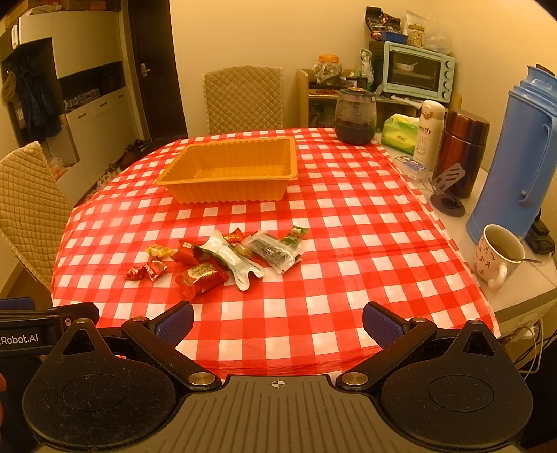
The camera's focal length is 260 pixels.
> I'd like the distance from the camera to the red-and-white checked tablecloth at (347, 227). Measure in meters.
0.440 m.
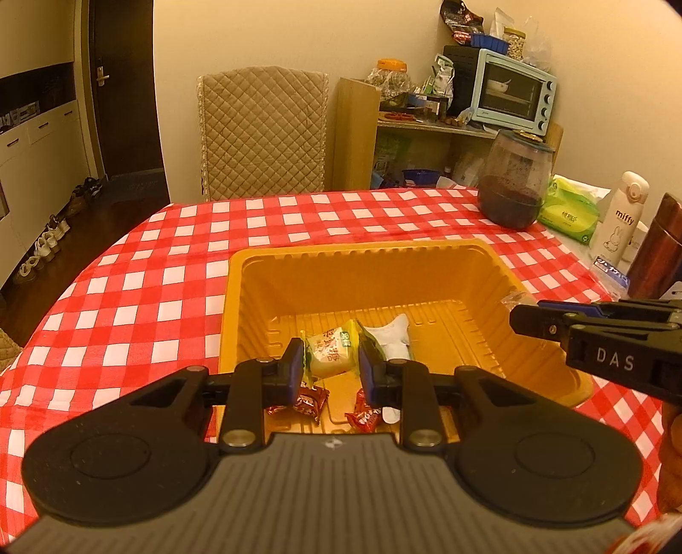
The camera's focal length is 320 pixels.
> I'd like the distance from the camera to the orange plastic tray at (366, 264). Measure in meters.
0.311 m.
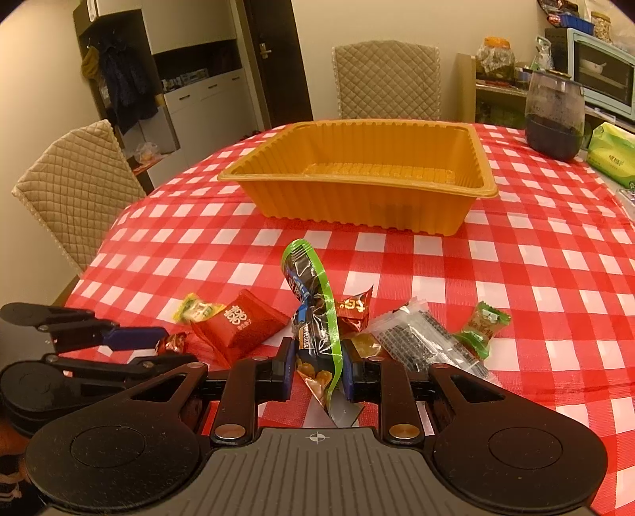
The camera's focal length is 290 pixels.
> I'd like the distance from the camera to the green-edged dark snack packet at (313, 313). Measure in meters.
0.144 m.
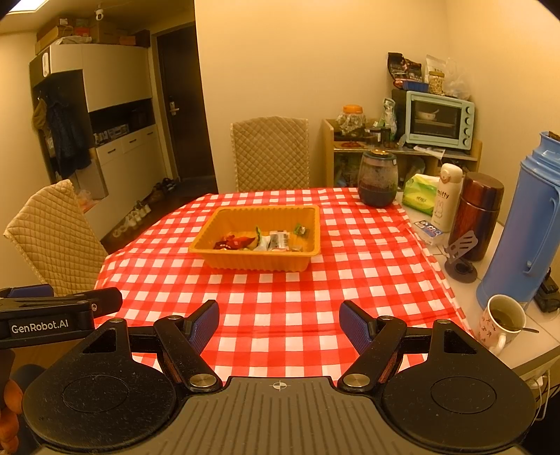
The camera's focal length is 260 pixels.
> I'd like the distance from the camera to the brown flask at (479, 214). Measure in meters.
0.467 m.
